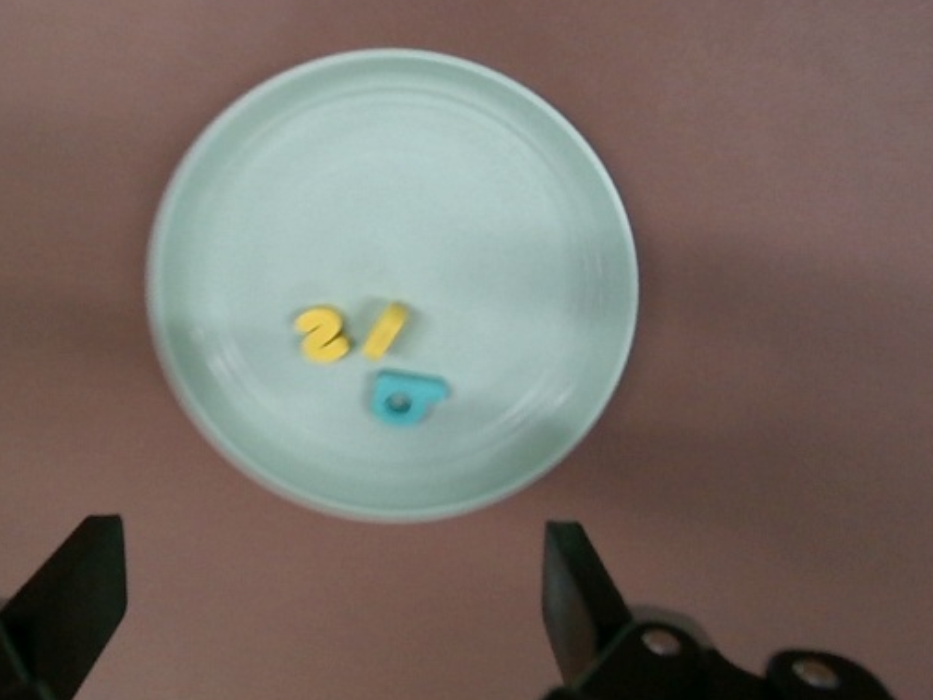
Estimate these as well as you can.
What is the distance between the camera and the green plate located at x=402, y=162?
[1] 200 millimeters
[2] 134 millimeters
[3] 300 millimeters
[3]
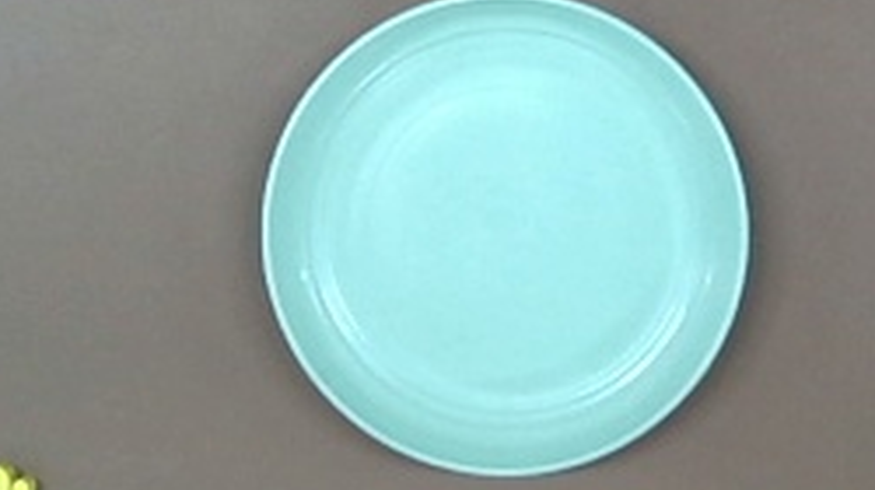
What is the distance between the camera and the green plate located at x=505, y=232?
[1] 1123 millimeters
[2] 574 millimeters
[2]
